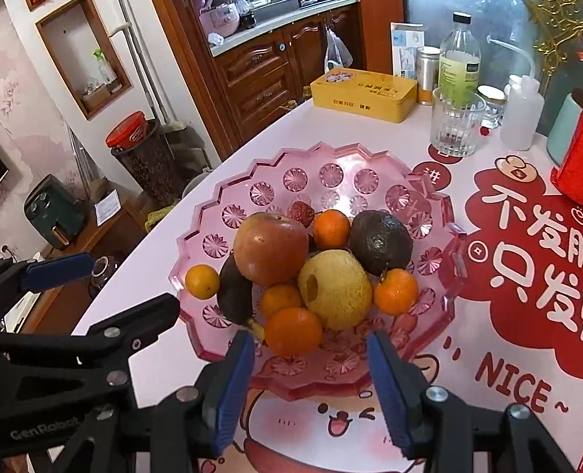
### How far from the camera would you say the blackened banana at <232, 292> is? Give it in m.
Maybe 0.262 metres.

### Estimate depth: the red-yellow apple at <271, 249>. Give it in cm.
It's 24.8 centimetres away.

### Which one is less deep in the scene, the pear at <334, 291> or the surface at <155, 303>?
The surface at <155, 303> is closer to the camera.

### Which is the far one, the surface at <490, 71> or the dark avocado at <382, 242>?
It's the surface at <490, 71>.

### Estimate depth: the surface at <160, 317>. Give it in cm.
Looks like 12.5 centimetres.

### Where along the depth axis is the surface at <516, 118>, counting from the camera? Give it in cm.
It's roughly 34.2 centimetres from the lens.

